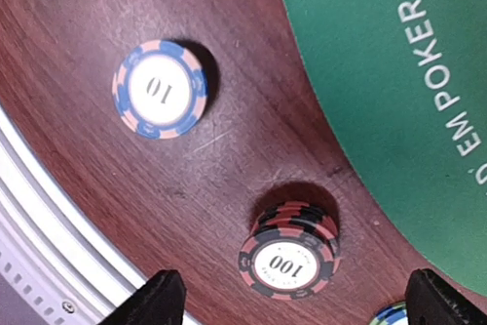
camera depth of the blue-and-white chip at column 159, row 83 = 12 centimeters
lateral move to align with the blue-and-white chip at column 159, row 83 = Left: 5 centimeters
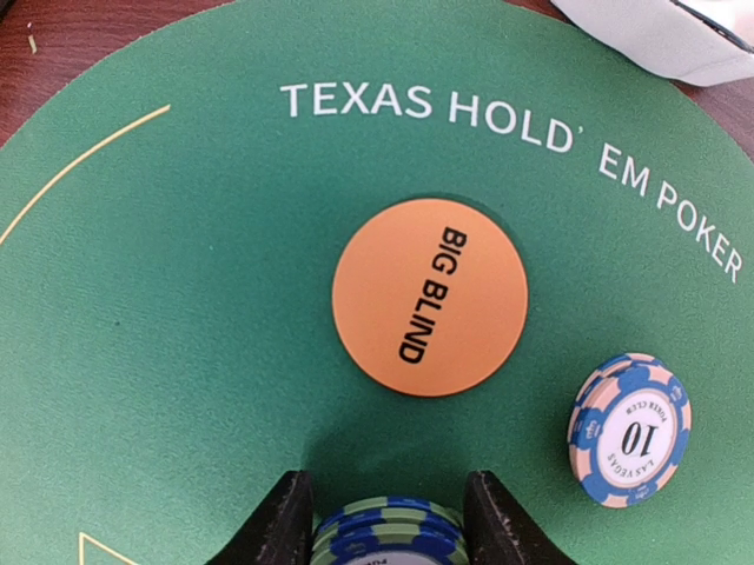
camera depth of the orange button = 10 centimeters
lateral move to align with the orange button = Right: 1 centimeter
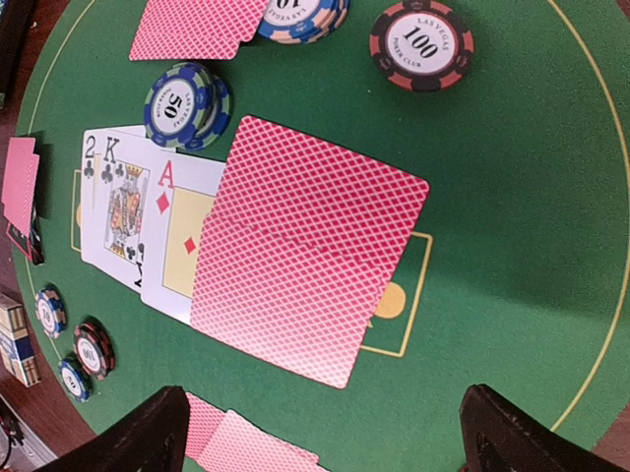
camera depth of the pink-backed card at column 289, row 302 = 15 centimeters
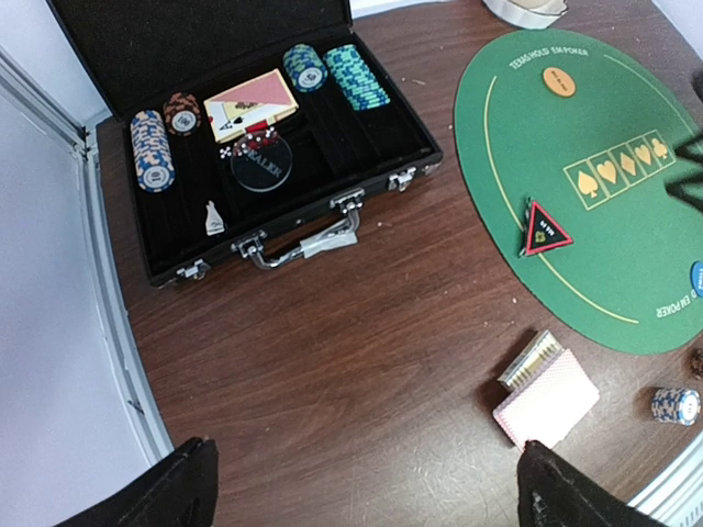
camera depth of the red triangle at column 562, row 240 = 34 centimeters
